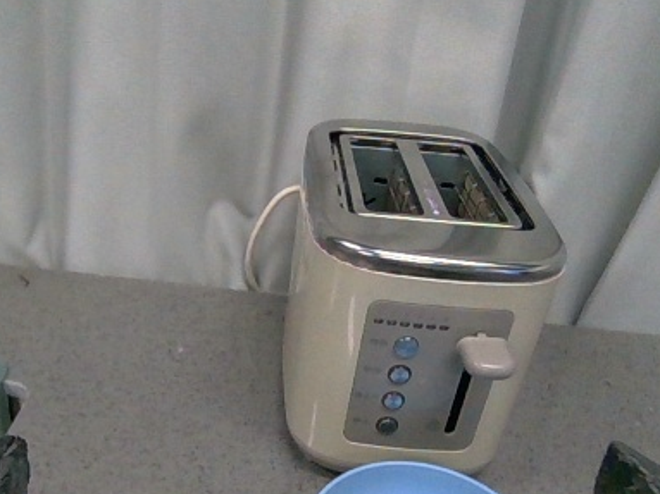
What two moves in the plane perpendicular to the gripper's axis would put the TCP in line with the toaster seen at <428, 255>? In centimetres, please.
It's 9.2 centimetres right and 8.4 centimetres down in the gripper's frame.
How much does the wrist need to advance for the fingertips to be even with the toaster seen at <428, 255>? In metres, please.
Estimated 0.270 metres.
